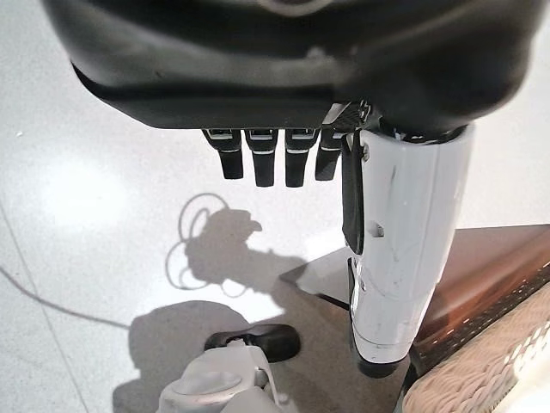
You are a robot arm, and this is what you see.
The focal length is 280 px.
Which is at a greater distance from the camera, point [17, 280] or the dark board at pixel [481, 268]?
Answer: point [17, 280]
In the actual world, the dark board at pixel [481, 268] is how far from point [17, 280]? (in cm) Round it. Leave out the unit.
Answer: 71
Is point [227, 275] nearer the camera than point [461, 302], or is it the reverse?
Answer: point [461, 302]
